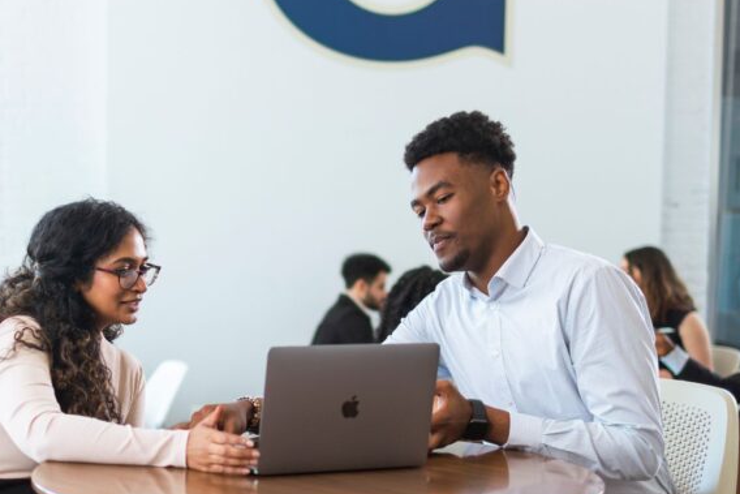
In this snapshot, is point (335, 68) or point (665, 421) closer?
point (665, 421)

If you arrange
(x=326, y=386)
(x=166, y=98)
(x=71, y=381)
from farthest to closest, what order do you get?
(x=166, y=98) > (x=71, y=381) > (x=326, y=386)

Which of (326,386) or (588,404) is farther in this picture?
(588,404)

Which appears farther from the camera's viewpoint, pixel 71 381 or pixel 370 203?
pixel 370 203

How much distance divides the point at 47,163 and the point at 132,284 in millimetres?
3538

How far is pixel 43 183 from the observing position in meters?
6.16

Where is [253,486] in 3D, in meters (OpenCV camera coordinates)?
(-0.20, 0.41, 2.24)

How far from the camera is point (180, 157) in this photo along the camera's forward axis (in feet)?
19.7

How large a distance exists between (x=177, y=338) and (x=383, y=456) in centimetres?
376

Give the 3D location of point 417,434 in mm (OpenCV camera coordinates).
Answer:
(86, 342, 2390)

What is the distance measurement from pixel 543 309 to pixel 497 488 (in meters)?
0.58

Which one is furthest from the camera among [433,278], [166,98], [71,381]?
[166,98]

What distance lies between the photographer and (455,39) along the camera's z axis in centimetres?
617

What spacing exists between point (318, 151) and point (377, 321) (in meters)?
0.86

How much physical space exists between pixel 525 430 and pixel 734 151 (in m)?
4.49

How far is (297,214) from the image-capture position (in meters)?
6.11

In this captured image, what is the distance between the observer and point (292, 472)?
91.4 inches

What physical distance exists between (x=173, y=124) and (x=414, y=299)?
233 cm

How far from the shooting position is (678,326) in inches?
216

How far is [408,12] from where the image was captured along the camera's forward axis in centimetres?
612

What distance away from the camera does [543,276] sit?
280 centimetres

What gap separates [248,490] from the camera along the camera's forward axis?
220 cm

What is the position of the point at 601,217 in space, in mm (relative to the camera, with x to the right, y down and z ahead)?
(1086, -140, 6282)
